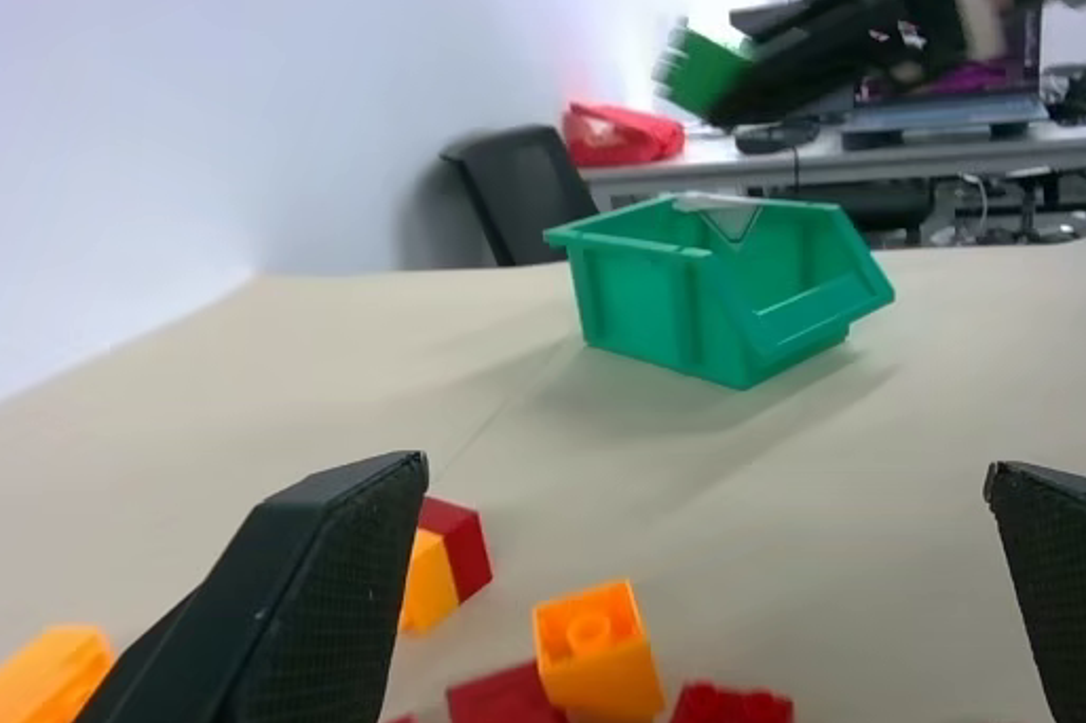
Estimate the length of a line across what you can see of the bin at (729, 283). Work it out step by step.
Actual span: about 18.3 cm
Edge pixels: (581, 328), (865, 243)
Span in the image = sqrt((865 - 581)^2 + (328 - 243)^2) = 296 px
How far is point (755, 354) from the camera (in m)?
0.445
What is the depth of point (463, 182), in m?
1.056
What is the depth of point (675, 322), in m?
0.476
